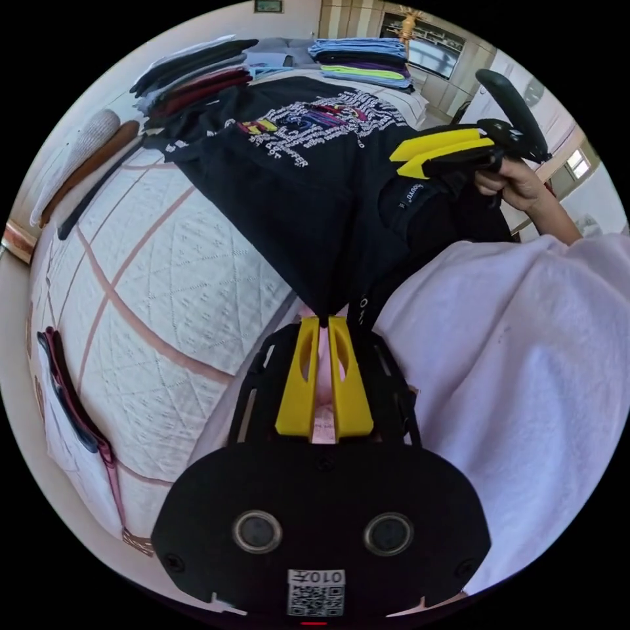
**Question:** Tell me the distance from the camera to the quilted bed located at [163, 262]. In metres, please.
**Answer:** Maybe 0.178 m.

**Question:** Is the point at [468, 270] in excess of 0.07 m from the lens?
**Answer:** Yes

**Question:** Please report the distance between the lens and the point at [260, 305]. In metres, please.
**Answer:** 0.247 m from the camera.

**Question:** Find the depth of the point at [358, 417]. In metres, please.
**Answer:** 0.065 m from the camera.

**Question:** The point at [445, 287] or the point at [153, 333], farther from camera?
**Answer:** It would be the point at [153, 333].

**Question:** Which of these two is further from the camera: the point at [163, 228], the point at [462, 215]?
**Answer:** The point at [462, 215] is the farther one.

